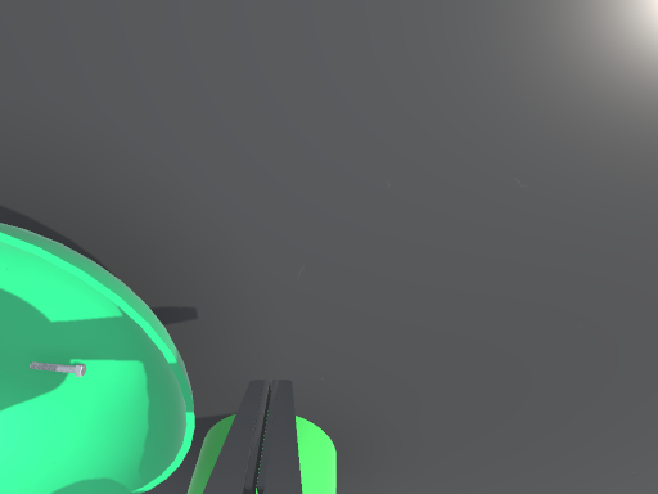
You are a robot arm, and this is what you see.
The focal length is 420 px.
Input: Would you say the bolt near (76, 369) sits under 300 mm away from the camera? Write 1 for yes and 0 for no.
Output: 1
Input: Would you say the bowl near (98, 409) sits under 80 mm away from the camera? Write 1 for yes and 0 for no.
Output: 0
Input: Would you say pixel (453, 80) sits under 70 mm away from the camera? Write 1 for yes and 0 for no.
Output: 0
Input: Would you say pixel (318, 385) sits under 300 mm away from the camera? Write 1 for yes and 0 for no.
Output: 1
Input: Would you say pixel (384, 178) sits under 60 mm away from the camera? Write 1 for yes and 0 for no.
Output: 0
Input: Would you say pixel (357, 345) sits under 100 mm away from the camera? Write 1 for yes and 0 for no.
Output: 0
